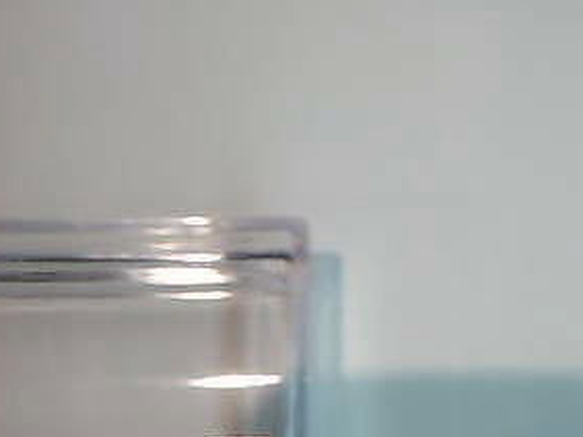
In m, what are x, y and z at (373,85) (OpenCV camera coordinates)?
(0.015, -0.024, 0.174)

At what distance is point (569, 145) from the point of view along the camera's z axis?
0.167 m

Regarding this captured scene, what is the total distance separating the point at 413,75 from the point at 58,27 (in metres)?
0.064

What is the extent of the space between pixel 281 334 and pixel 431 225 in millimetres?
32

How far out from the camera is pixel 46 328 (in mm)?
160

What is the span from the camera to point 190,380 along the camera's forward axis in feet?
0.511

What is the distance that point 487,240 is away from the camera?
0.161m

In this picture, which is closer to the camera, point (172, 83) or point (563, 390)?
point (563, 390)

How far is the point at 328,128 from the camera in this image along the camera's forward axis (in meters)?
0.171

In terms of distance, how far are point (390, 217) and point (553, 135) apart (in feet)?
0.112

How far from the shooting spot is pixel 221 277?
0.162 metres

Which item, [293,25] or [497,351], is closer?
[497,351]

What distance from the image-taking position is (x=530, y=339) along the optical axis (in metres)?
0.154

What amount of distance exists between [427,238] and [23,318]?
6.8 centimetres

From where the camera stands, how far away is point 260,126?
172mm

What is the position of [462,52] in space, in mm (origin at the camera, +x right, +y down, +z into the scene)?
(32, -31, 175)

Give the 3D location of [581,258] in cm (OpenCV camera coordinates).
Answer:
(5.0, 0.7, 15.9)

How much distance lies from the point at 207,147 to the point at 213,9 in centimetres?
2.8

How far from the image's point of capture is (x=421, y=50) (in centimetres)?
17.6

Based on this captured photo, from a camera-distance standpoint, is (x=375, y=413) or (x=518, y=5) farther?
(x=518, y=5)

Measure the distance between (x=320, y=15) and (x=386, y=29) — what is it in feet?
0.041
